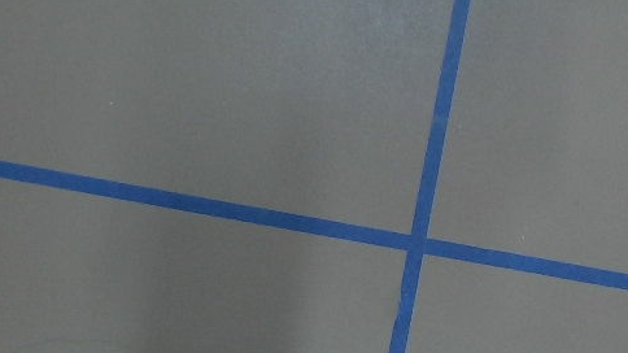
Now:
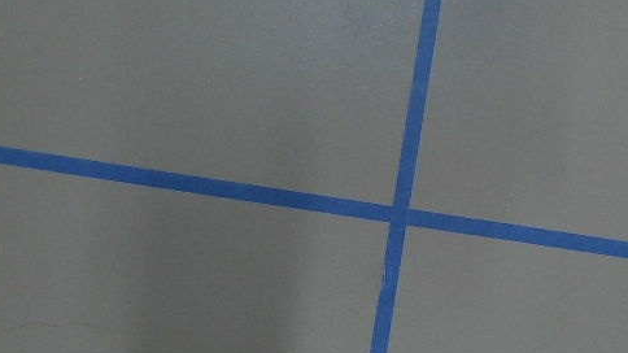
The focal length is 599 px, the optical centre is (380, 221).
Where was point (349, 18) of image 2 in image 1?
[374, 53]
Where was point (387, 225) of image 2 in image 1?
[405, 253]
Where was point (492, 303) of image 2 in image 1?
[504, 332]
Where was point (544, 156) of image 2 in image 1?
[558, 191]
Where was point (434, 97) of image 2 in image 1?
[453, 131]
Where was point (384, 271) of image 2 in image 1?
[400, 298]
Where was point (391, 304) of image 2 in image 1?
[406, 330]
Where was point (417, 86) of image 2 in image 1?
[437, 119]
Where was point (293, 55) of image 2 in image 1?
[319, 86]
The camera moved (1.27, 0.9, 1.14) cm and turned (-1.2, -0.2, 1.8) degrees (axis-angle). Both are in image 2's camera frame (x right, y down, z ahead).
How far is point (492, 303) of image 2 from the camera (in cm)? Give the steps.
In image 1: (504, 332)
Lens distortion: small
Corrected for the turn = (504, 332) rotated by (1.2, 0.2, -1.8) degrees = (509, 315)
Disparity in x = 509 - 492 = 17 px
Pixels from centre = 509 - 380 = 129 px
Depth = (focal length * move right - pixels from centre * move ahead) / disparity = (599 * 1.27 - 129 * 1.14) / 17 = (760.73 - 147.06) / 17 = 613.67 / 17 = 36.1 cm
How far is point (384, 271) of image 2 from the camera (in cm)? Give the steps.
In image 1: (400, 298)
Lens distortion: small
Corrected for the turn = (400, 298) rotated by (1.2, 0.2, -1.8) degrees = (404, 285)
Disparity in x = 404 - 384 = 20 px
Pixels from centre = 404 - 380 = 24 px
Depth = (focal length * move right - pixels from centre * move ahead) / disparity = (599 * 1.27 - 24 * 1.14) / 20 = (760.73 - 27.36) / 20 = 733.37 / 20 = 36.7 cm
